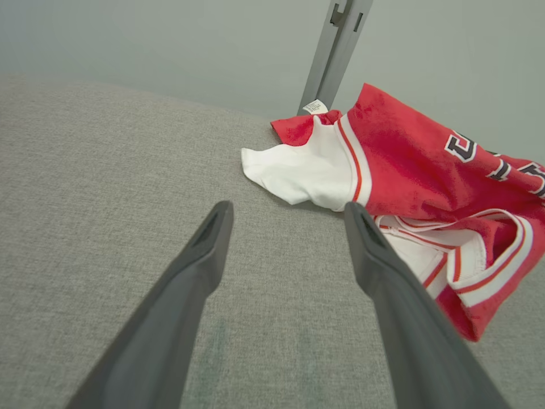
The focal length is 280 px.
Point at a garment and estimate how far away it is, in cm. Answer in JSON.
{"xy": [463, 202], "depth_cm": 22.0}
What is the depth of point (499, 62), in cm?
62.1
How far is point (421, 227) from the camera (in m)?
0.234
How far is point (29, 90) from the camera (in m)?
0.277
